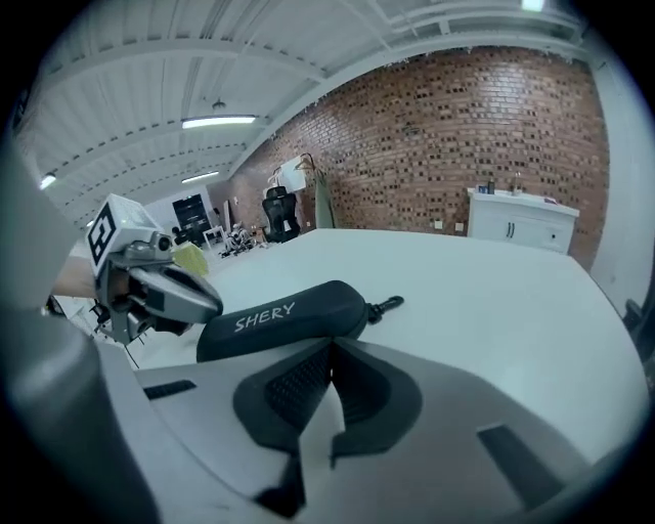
point (x=388, y=149) distance from lens:
1.6 m.
distance from camera to point (x=359, y=224):
2.3 m.
point (x=199, y=239) depth estimate:
5.3 m.
